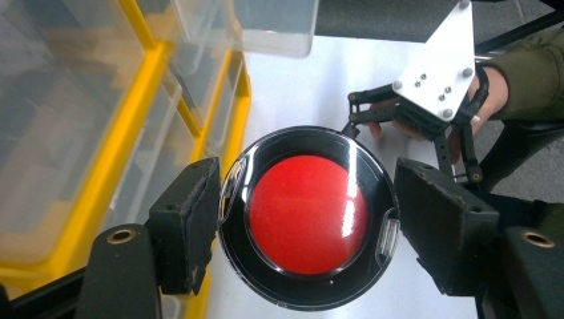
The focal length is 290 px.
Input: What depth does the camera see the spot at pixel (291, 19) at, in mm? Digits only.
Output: 134
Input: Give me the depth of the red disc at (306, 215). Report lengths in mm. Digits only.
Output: 84
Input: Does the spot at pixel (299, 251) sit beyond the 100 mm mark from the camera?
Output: no
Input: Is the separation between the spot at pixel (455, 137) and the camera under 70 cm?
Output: yes
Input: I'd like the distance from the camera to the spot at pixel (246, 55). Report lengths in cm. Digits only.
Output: 44.8
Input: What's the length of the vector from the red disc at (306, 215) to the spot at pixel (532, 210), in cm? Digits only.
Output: 56.3
